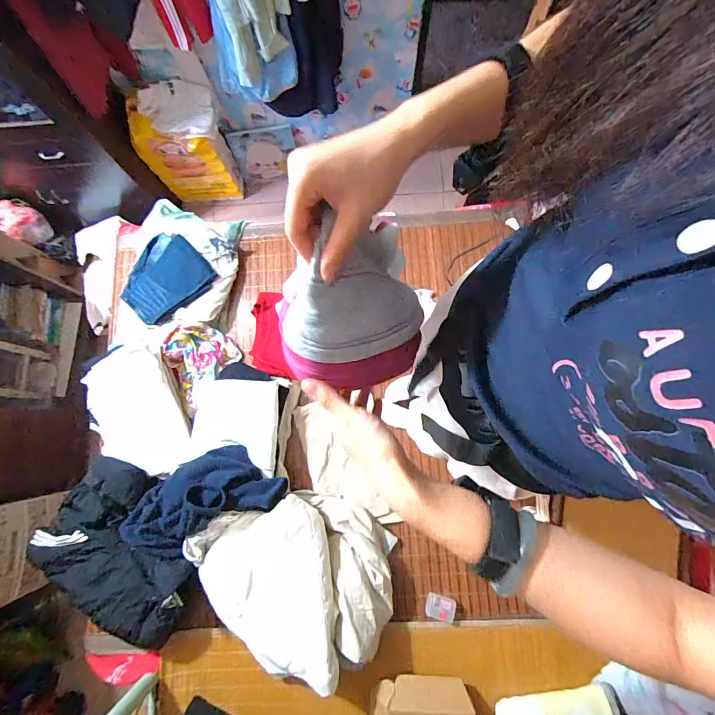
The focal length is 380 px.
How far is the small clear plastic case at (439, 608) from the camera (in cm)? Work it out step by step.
Opposite edges: (425, 605), (456, 611)
True span ≈ 10.1 cm
Apparent span = √((456 − 425)² + (611 − 605)²) = 32 px
Distance = focal length × true span / apparent span = 380 × 10.1 / 32 = 119.9 cm
